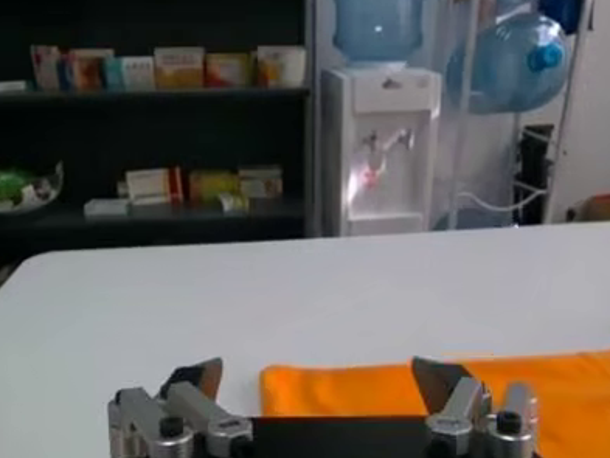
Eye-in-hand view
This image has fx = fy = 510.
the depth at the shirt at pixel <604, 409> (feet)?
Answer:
1.1 feet
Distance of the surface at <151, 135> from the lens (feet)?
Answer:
5.8 feet
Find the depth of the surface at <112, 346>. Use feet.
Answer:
1.3 feet
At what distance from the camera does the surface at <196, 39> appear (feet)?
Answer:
5.6 feet
